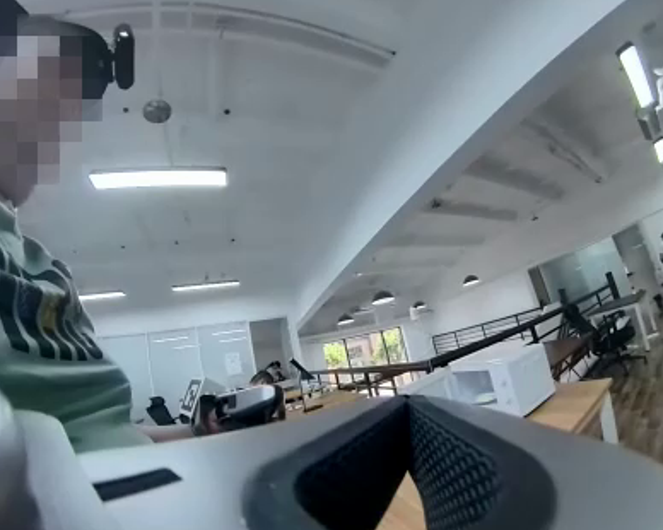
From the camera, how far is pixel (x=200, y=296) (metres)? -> About 5.83 metres.
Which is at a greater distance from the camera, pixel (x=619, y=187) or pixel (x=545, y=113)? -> Pixel (x=619, y=187).
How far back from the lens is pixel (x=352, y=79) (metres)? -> About 2.32 metres.
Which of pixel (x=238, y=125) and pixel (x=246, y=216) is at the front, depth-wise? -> Pixel (x=238, y=125).
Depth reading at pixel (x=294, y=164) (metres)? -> About 3.51 metres.
